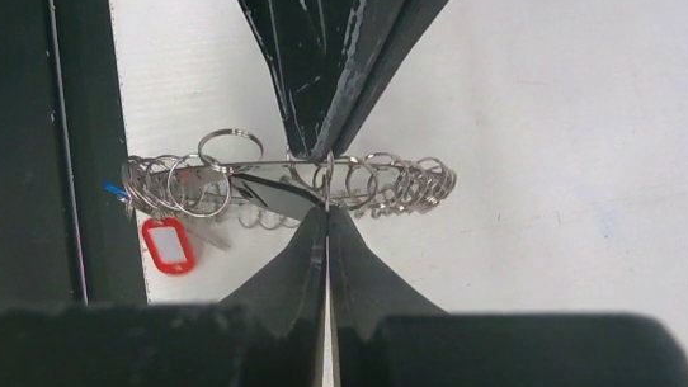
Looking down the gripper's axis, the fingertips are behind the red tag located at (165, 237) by 67 millimeters.
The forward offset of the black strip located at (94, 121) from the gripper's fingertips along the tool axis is 125 millimeters.
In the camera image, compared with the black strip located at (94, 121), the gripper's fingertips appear lower.
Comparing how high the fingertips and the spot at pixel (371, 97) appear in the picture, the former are lower.
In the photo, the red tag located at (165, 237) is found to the left of the gripper.
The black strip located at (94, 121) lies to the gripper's left.
